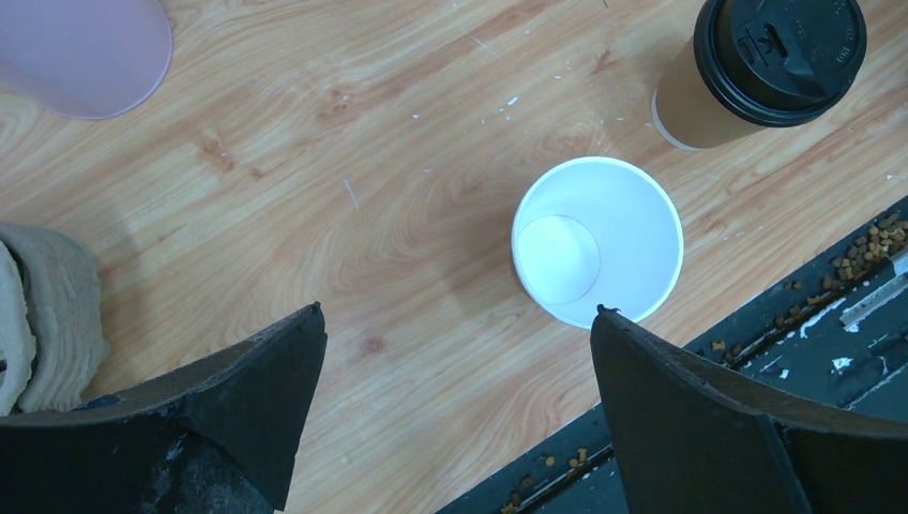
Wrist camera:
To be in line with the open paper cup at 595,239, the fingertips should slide 4 inches right.
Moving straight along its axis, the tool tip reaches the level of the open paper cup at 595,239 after 5 inches.
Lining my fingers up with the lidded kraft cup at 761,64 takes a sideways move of 6 inches right.
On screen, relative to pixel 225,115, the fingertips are lower.
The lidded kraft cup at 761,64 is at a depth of 9 inches.
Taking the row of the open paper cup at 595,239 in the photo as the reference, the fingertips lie below it.
